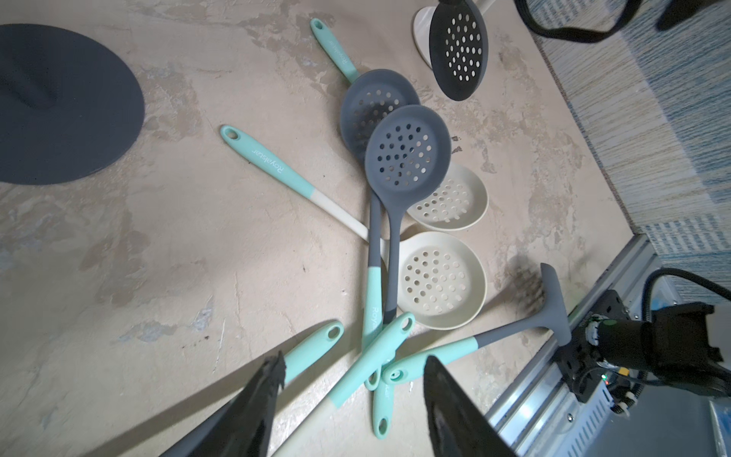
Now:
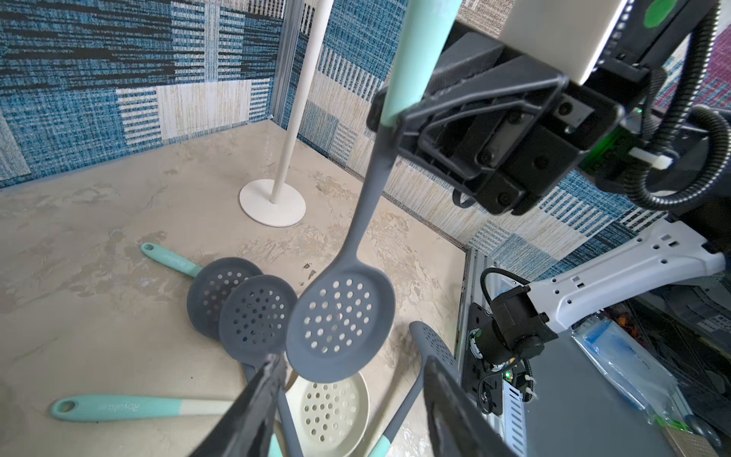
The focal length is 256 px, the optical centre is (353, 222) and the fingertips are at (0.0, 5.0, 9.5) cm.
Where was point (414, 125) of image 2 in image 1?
out of view
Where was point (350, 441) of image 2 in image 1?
[445, 320]
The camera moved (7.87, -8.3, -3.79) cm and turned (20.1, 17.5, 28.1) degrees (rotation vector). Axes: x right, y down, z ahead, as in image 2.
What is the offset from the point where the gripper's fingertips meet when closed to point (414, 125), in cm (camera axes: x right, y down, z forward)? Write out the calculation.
In image 1: out of view, so can't triangulate
Depth by eye: about 10.7 cm
Right of the camera: about 2.5 cm
Down from the camera: about -3.8 cm
From the fingertips = (right, down, depth) - fingertips = (2.5, -3.8, 10.7) - (0.0, 5.0, 9.5) = (2.5, -8.8, 1.2) cm
Between the fingers? no
